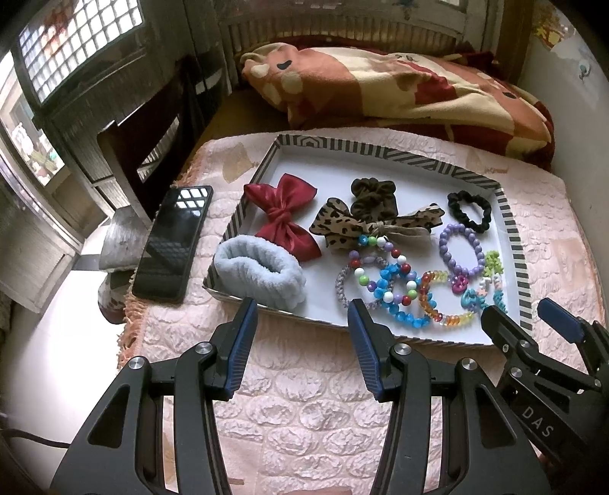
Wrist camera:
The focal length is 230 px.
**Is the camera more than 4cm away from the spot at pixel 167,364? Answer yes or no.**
Yes.

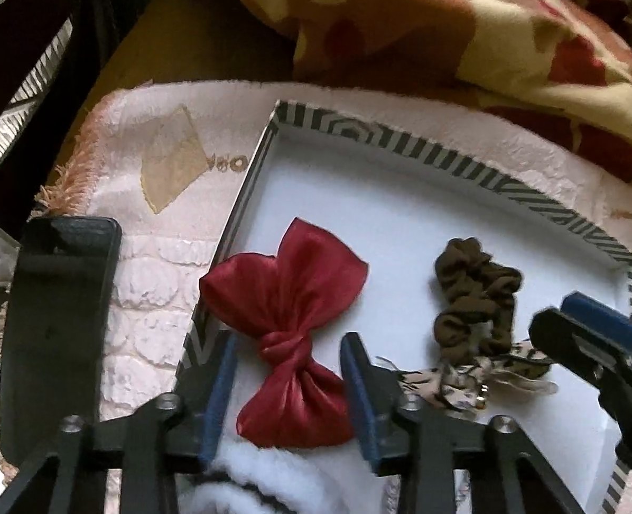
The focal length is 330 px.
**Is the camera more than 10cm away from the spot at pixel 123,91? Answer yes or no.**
Yes.

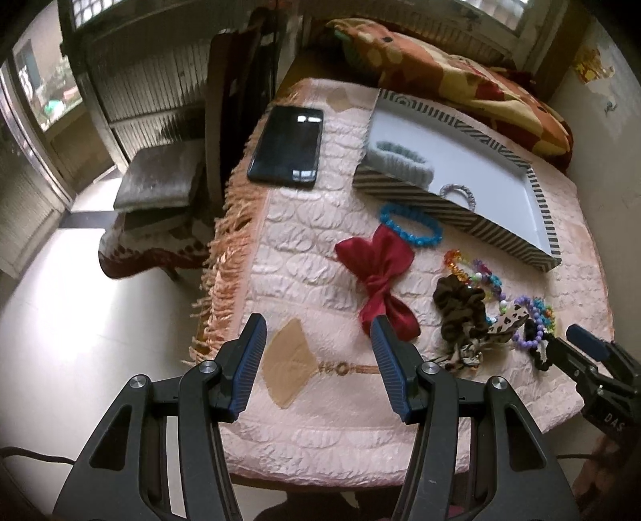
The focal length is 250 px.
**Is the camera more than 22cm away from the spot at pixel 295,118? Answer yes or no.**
Yes.

